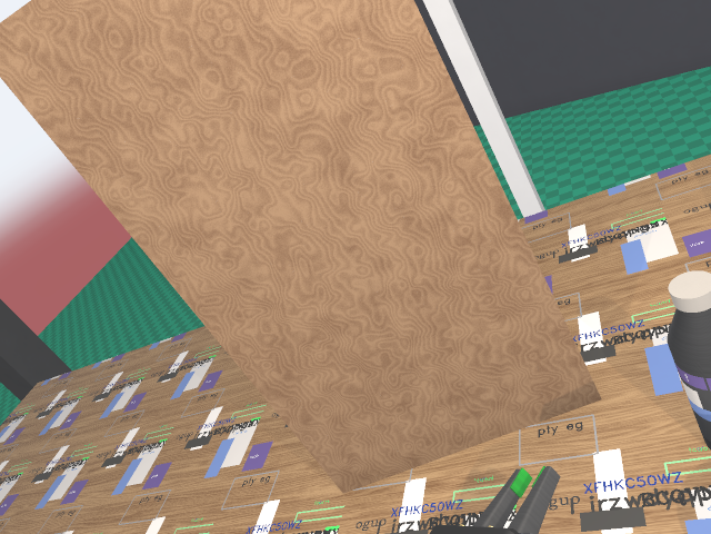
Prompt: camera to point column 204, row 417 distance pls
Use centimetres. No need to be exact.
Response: approximately 95 cm

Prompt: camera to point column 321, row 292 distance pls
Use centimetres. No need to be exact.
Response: approximately 53 cm

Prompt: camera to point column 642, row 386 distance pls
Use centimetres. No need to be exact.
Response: approximately 57 cm

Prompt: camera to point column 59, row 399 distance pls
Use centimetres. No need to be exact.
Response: approximately 133 cm

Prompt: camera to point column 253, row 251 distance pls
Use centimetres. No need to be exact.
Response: approximately 51 cm

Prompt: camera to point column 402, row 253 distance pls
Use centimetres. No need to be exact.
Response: approximately 51 cm

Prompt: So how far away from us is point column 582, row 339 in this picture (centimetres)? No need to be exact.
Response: approximately 66 cm

